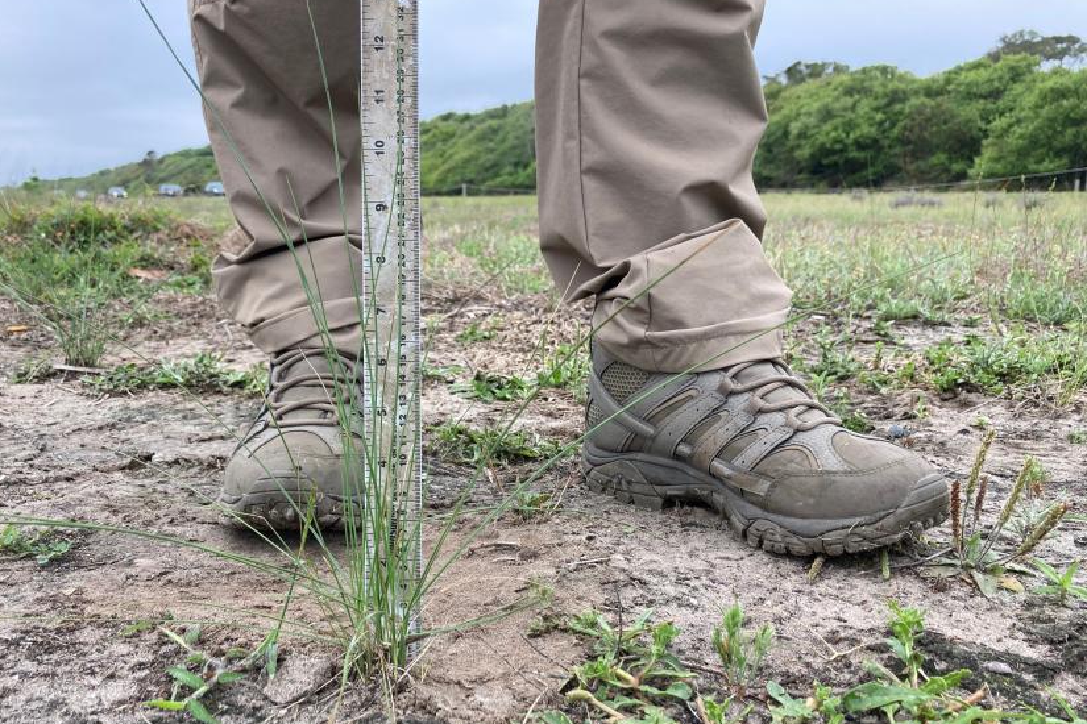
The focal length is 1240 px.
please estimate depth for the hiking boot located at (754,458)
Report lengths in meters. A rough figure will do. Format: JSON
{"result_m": 0.78}
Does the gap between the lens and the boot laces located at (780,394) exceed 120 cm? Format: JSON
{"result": false}
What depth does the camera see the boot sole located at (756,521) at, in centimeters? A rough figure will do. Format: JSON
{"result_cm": 78}
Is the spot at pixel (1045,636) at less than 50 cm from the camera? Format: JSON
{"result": false}
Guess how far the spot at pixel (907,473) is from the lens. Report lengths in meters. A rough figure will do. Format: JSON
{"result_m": 0.75}
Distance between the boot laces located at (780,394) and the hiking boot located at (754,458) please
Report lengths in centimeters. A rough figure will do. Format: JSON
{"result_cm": 5}
